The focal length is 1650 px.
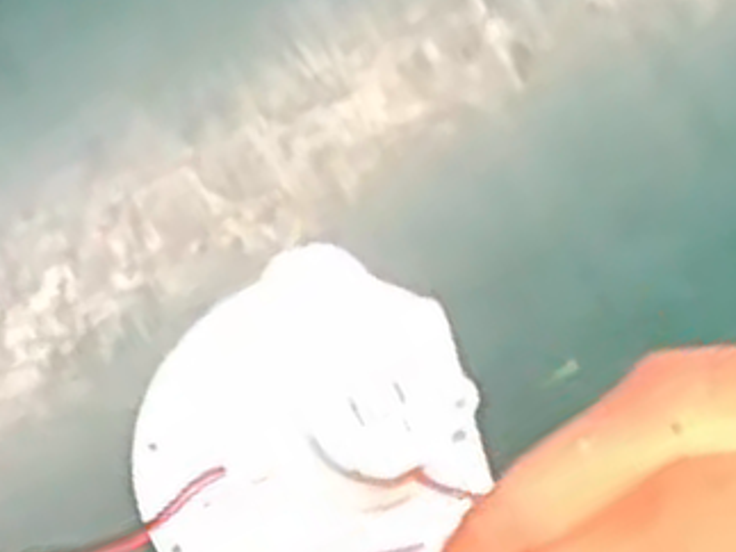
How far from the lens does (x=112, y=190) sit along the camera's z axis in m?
0.36

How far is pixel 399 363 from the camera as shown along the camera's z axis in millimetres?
301

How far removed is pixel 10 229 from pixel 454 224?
9.9cm

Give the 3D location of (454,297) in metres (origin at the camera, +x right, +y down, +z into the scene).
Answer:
(0.019, 0.005, 0.374)

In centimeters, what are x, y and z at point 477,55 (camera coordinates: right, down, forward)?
(2.4, -5.0, 38.5)

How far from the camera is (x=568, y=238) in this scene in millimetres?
380

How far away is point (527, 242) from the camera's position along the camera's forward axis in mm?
378

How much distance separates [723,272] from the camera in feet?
1.25

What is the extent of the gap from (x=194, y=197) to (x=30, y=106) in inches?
1.67

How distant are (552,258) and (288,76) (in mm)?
71

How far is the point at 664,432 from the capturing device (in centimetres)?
21.1

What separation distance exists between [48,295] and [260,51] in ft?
0.24

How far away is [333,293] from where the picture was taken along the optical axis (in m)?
0.30

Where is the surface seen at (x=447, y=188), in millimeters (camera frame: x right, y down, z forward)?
(17, -20, 378)

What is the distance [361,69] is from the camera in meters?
0.38

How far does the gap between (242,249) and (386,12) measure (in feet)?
0.21

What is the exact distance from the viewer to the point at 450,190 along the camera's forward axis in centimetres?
37.7
